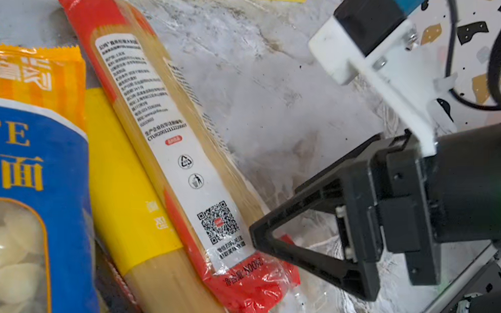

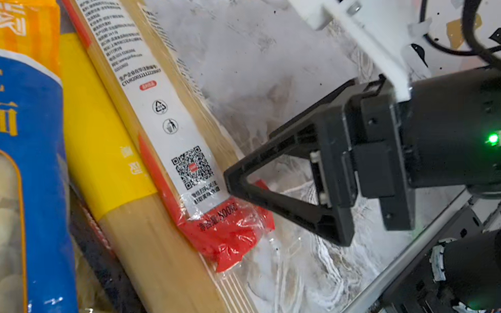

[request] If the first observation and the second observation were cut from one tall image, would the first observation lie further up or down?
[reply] Up
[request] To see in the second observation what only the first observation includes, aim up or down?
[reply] Up
